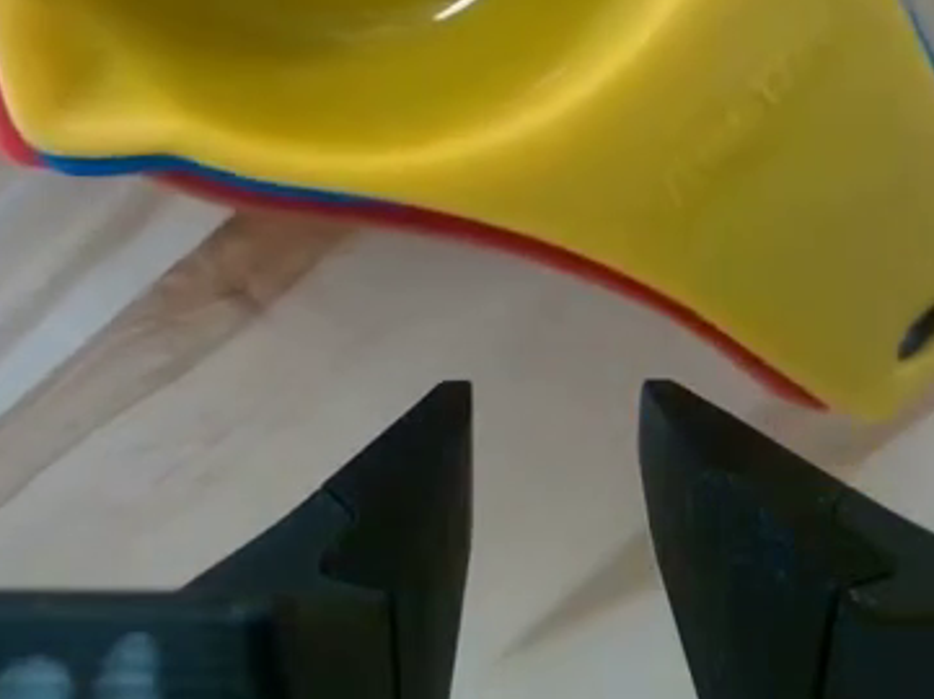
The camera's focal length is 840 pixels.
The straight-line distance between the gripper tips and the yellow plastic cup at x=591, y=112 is 5 cm.
